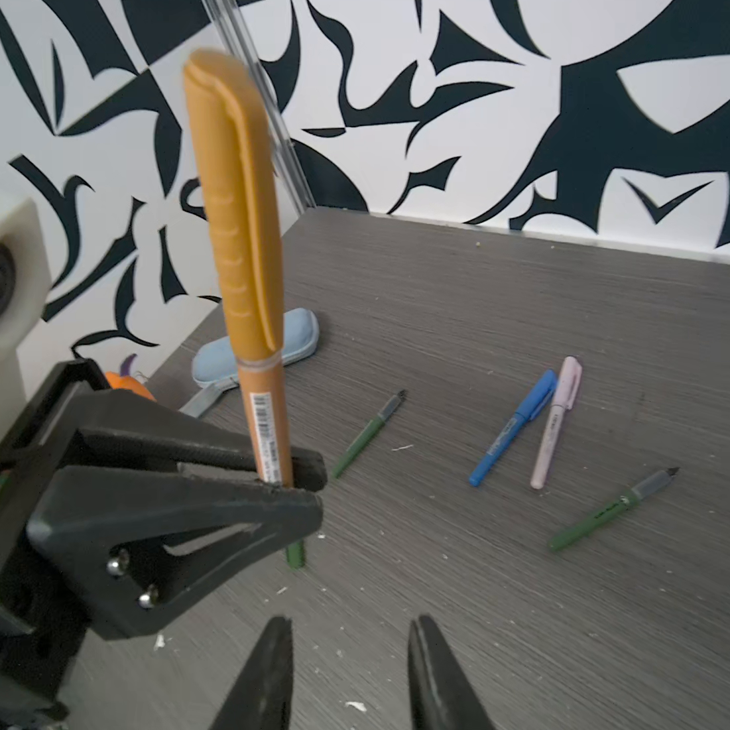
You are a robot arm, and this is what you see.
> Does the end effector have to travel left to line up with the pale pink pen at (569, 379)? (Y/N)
N
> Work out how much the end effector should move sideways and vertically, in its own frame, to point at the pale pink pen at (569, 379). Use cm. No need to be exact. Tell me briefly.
Move 20cm to the right and 11cm down.
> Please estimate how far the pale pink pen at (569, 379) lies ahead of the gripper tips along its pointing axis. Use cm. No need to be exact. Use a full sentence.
In the gripper's forward direction, the gap from the tips to the pale pink pen at (569, 379) measures 33cm.
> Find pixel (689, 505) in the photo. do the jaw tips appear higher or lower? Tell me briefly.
The jaw tips are lower in the photo.
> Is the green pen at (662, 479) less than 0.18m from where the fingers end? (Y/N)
N
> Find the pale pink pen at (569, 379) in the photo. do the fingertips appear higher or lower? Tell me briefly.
The fingertips are lower in the photo.
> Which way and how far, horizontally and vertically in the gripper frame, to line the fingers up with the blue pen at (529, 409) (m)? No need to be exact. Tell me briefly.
Shift 0.16m to the right and 0.13m down.
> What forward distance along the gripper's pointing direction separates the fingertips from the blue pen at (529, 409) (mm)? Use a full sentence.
Depth-wise, along the approach, the blue pen at (529, 409) lies in front of the fingers by 316mm.
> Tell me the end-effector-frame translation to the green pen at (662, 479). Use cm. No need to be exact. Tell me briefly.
Move 24cm to the right, 14cm down and 23cm forward.
